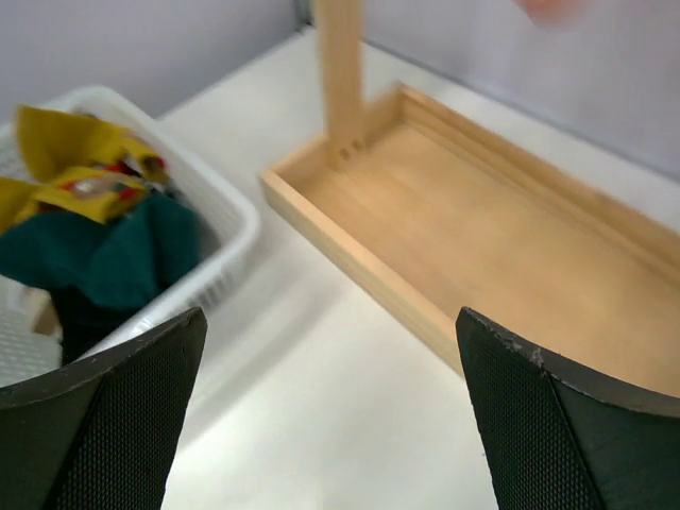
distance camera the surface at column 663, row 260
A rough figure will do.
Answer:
40 centimeters
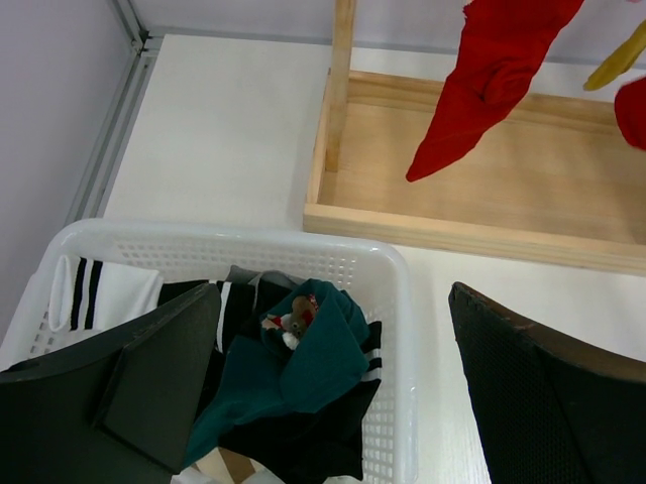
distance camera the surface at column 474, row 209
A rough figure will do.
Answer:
52 centimeters
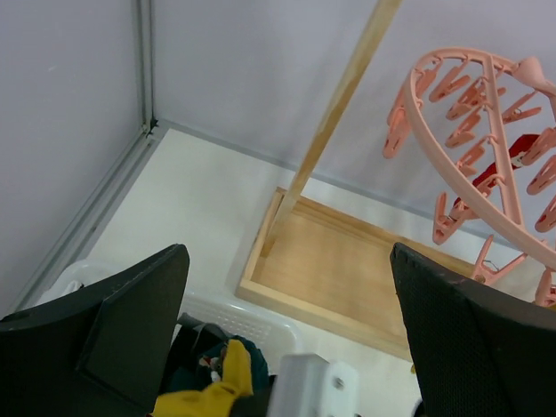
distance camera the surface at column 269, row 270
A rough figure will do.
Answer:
66 centimeters
